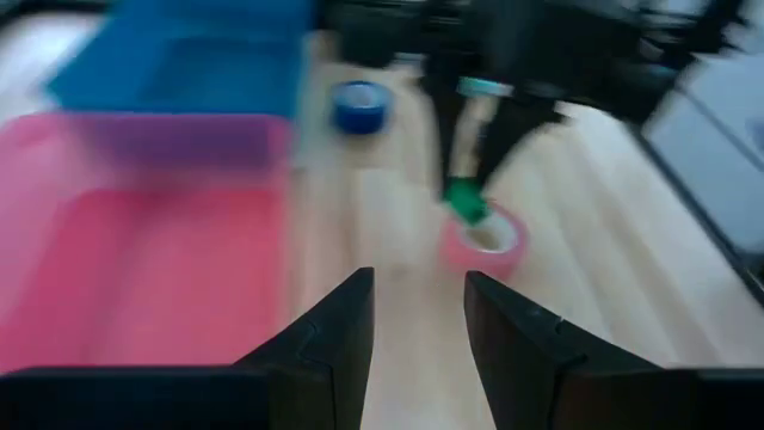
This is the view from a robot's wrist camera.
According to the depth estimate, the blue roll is 38cm from the camera.
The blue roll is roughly 6cm across.
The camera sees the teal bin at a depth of 42cm.
